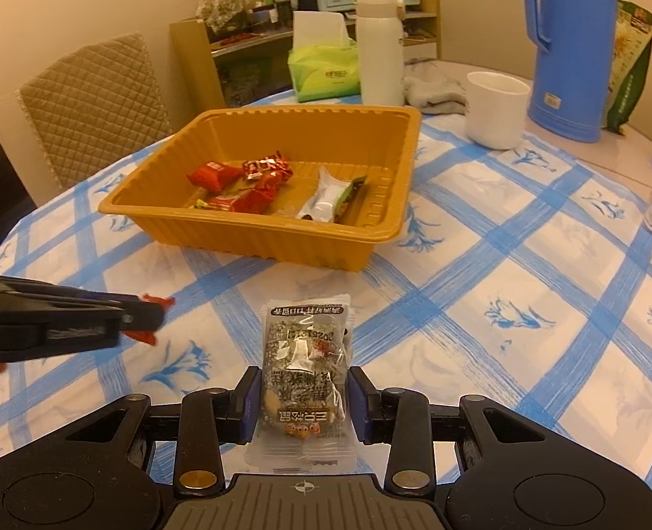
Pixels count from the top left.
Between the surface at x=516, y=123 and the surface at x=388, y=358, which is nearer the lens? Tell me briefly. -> The surface at x=388, y=358 is closer.
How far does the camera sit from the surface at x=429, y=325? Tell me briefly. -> The camera is 9.9 in from the surface at x=429, y=325.
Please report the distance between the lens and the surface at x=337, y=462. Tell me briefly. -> About 4.7 in from the camera.
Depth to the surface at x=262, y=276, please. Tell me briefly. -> I'd say 11.8 in.
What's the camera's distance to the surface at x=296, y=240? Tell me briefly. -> It's roughly 10.6 in from the lens.
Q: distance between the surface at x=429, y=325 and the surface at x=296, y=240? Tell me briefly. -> 4.6 in
